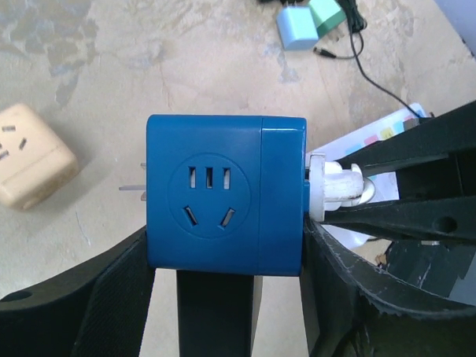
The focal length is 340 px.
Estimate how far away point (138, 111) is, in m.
0.329
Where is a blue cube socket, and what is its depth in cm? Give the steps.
Position in the image: (226, 201)
Edge pixels: (147, 194), (305, 196)
Apparent size = √((305 - 147)² + (196 - 194)²) = 158 px
Real size ≈ 5.7 cm
Depth = focal length × real size / apparent size = 340 × 5.7 / 158 = 12.3 cm
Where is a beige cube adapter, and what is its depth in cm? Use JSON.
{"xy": [12, 150], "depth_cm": 23.0}
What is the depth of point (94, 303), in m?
0.079
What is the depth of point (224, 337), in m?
0.146
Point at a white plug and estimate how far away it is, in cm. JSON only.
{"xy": [341, 188], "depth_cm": 15.1}
